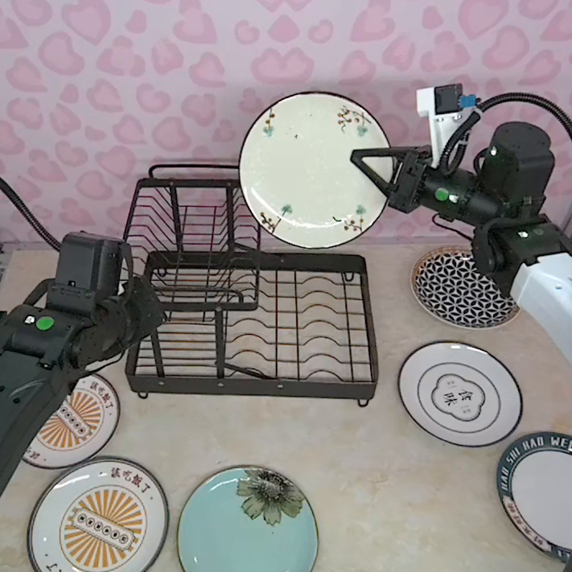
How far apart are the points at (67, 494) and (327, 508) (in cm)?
38.5
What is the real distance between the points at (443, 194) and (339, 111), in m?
0.164
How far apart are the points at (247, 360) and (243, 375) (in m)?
0.096
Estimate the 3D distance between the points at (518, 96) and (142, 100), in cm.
60.5
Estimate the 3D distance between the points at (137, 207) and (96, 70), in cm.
23.6
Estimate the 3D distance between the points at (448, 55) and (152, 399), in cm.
74.1
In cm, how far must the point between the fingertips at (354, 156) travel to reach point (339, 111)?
6.0
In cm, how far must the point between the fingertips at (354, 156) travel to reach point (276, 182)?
10.5
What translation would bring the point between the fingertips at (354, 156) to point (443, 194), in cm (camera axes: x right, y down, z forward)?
9.2, 6.0, -6.8
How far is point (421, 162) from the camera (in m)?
0.706
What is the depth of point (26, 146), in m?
1.091
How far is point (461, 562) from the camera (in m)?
0.842
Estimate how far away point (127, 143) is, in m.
1.091
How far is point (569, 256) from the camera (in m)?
0.611
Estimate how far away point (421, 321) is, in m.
1.093
